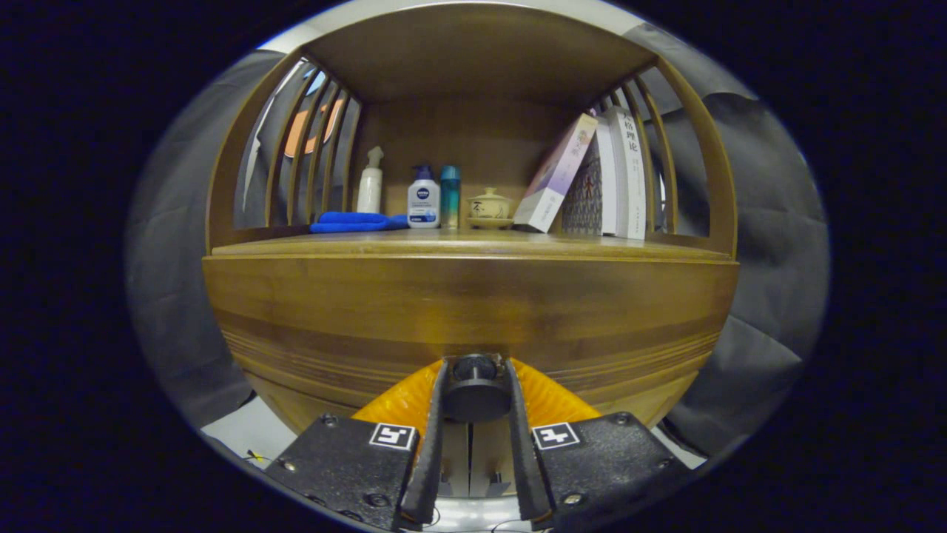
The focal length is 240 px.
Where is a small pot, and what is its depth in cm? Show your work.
Position in the image: (488, 204)
Edge pixels: (469, 202), (510, 202)
Size in the image = 510 − 469 = 41 px
Physical size ≈ 7.0 cm
Depth = focal length × physical size / size in the image = 240 × 7.0 / 41 = 41.0 cm
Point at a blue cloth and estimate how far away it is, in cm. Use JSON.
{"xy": [336, 223], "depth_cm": 31.1}
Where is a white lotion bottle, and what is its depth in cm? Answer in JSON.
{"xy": [370, 186], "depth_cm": 39.2}
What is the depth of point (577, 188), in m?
0.391
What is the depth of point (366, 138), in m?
0.403
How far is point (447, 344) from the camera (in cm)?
13.8
